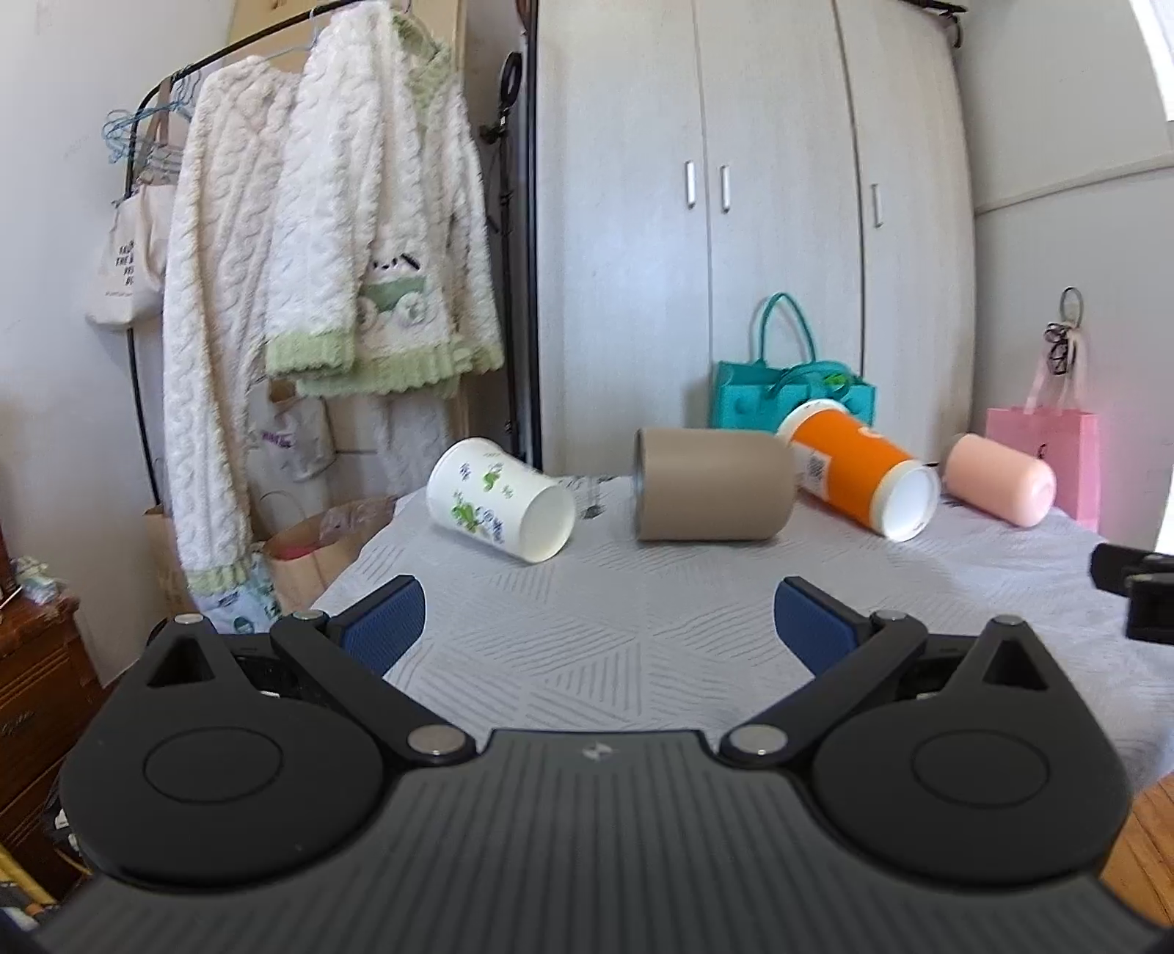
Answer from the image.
Query: Give the teal handbag's coordinates in the camera frame, in millimetres, with axes x right, y down, z forward.
Result: (273, -95, 888)
